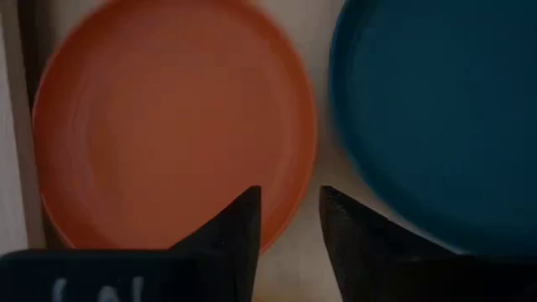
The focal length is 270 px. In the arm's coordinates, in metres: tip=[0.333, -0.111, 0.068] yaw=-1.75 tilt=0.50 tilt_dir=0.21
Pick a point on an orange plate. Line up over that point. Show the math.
Orange plate: at (168, 117)
Spot straight below the gripper: (306, 195)
Offset right in the image ≈ -0.099 m
Offset up in the image ≈ 0.054 m
Image right, in the arm's axes = (cos(yaw), sin(yaw)) = (cos(-1.75), sin(-1.75)) = (-0.178, -0.984)
Image up, in the arm's axes = (-sin(yaw), cos(yaw)) = (0.984, -0.178)
Move = offset right * image right + offset up * image up = -0.099 * (-0.178, -0.984) + 0.054 * (0.984, -0.178) = (0.071, 0.088) m
New position = tip + move = (0.333, -0.111) + (0.071, 0.088) = (0.404, -0.023) m
Distance to move = sqrt(0.071^2 + 0.088^2) = 0.113 m
Lined up before moving (within 0.02 m)? 0.113 >= 0.02, so no
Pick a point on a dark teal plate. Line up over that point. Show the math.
Dark teal plate: at (436, 109)
Spot straight below the gripper: (306, 195)
Offset right in the image ≈ 0.078 m
Offset up in the image ≈ 0.051 m
Image right, in the arm's axes = (cos(yaw), sin(yaw)) = (cos(-1.75), sin(-1.75)) = (-0.178, -0.984)
Image up, in the arm's axes = (-sin(yaw), cos(yaw)) = (0.984, -0.178)
Move = offset right * image right + offset up * image up = 0.078 * (-0.178, -0.984) + 0.051 * (0.984, -0.178) = (0.036, -0.086) m
New position = tip + move = (0.333, -0.111) + (0.036, -0.086) = (0.369, -0.197) m
Distance to move = sqrt(0.036^2 + (-0.086)^2) = 0.093 m
Lined up before moving (within 0.02 m)? 0.093 >= 0.02, so no
